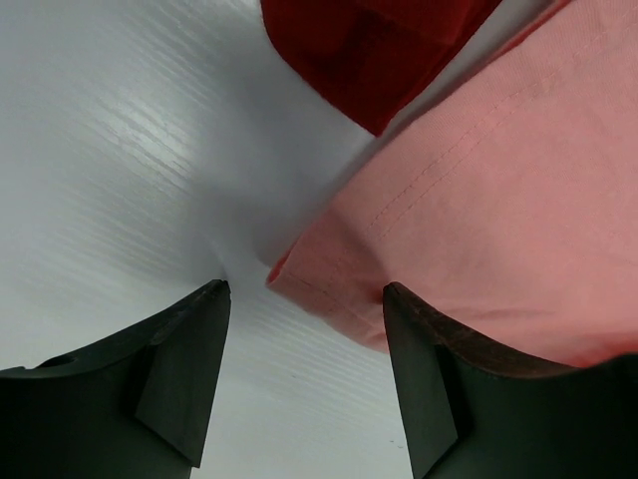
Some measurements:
[request] Depth of the surface at (166,25) from the viewer (centimetres)? Answer in a sentence.
[reply] The surface at (166,25) sits about 11.0 cm away.
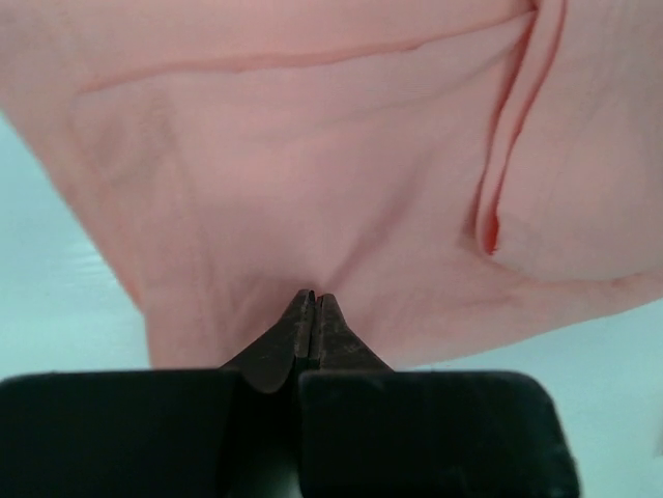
[request] Depth of the surface at (33,118) from the viewer (centimetres)? Answer in a sentence.
[reply] The surface at (33,118) sits about 13.0 cm away.
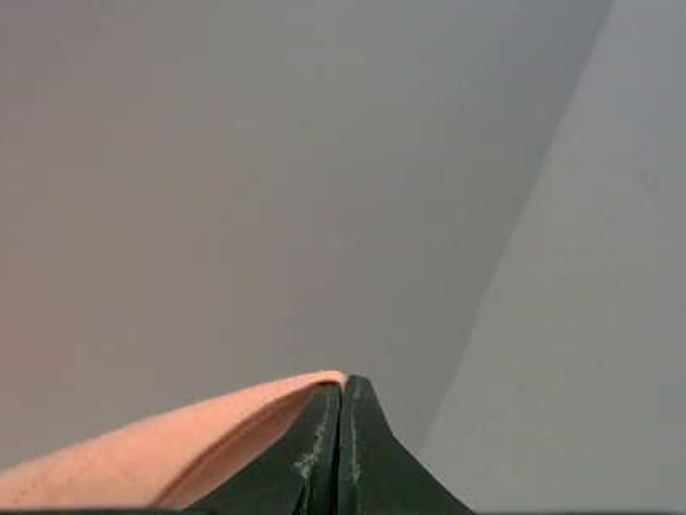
[request] Depth of the surface at (191,322) from the viewer (centimetres)? Answer in a sentence.
[reply] The surface at (191,322) sits about 58.0 cm away.
